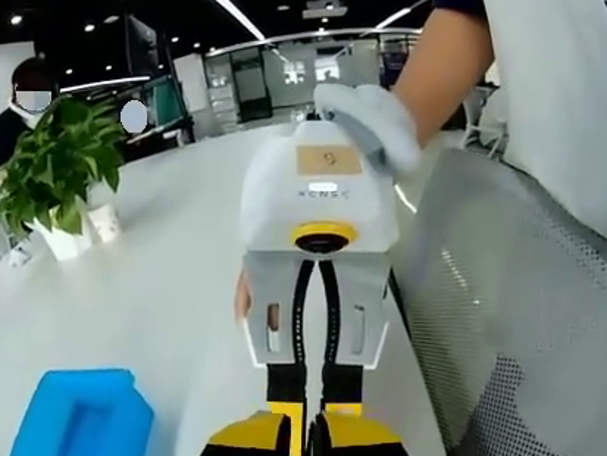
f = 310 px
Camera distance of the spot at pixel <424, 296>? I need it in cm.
30 centimetres
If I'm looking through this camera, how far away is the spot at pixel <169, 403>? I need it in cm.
23 centimetres
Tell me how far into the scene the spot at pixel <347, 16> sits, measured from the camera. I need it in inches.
190 inches
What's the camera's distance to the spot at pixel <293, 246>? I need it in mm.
136 millimetres
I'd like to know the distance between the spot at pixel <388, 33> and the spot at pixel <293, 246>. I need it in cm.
651 centimetres
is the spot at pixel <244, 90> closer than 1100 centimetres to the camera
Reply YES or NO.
YES
